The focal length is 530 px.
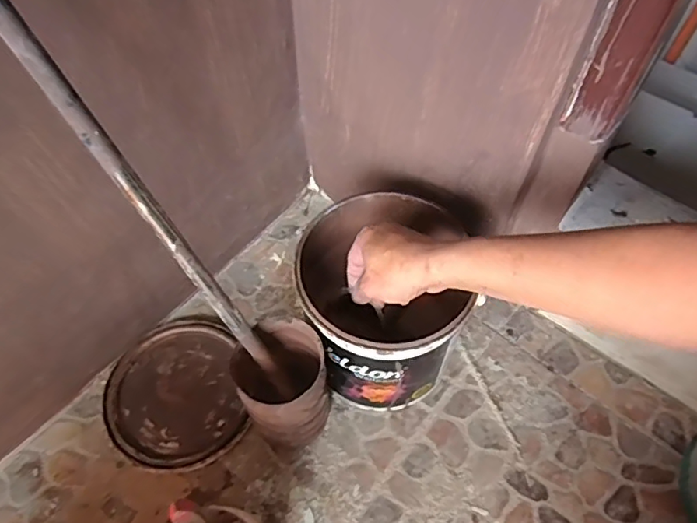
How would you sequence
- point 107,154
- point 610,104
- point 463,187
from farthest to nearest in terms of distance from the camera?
point 463,187, point 610,104, point 107,154

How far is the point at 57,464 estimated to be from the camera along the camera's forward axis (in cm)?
59.8

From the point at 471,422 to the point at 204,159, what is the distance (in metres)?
0.43

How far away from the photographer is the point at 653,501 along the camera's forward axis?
576mm

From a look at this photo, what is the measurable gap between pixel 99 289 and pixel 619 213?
58.3 cm

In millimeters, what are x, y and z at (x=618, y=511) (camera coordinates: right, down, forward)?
(288, 267, 568)

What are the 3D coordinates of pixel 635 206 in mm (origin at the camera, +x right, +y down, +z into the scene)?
(323, -62, 599)

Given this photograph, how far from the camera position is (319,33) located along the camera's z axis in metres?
0.57

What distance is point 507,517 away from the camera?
56.4 centimetres

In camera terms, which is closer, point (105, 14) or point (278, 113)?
point (105, 14)

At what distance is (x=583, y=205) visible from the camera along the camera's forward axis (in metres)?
0.60

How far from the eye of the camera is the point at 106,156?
364mm

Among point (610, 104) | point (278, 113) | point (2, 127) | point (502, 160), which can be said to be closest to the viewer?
point (2, 127)

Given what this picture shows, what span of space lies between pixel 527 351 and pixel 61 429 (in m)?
0.57

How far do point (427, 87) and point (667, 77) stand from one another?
83.4 centimetres

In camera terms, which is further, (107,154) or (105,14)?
(105,14)

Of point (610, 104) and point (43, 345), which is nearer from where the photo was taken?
point (610, 104)

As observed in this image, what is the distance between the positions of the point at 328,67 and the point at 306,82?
50 millimetres

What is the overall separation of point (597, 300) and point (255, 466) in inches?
16.08

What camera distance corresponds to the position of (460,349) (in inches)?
26.23

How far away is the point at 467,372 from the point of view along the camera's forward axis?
2.129 ft

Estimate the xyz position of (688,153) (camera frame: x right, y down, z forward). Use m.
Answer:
(0.508, -0.161, 0.795)

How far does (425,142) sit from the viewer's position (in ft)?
1.88
